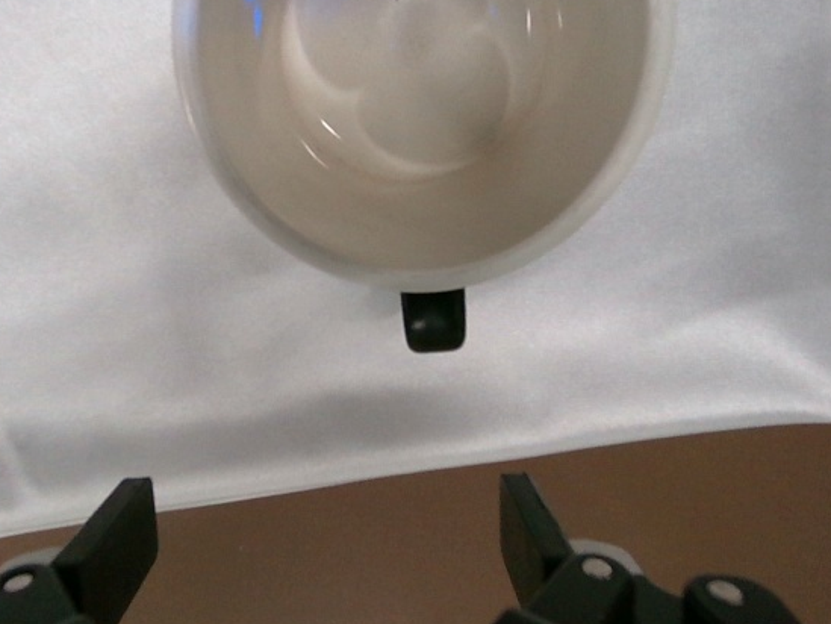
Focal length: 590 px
**In a top-to-bottom list of what's in the photo, would the mug be placed after the shiny black handle?**
no

**If a loop walks image rows from top to bottom, which of the mug or the shiny black handle does it hit first?**
the mug

